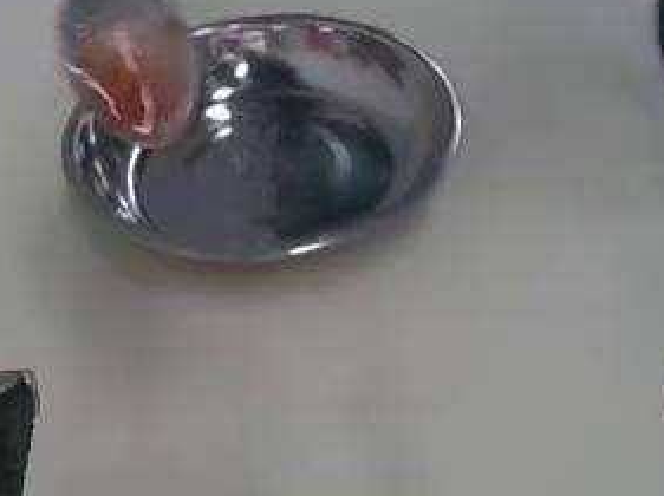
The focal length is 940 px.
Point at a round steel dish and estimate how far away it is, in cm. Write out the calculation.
Pixel: (324, 126)
Endpoints: (70, 180), (455, 95)
Size in the image = √((455 - 70)² + (180 - 95)²) = 394 px
Real size ≈ 13.4 cm
Depth = focal length · real size / size in the image = 940 · 13.4 / 394 = 32.0 cm
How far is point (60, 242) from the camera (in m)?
0.329
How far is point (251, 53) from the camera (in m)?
0.360
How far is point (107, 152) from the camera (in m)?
0.330
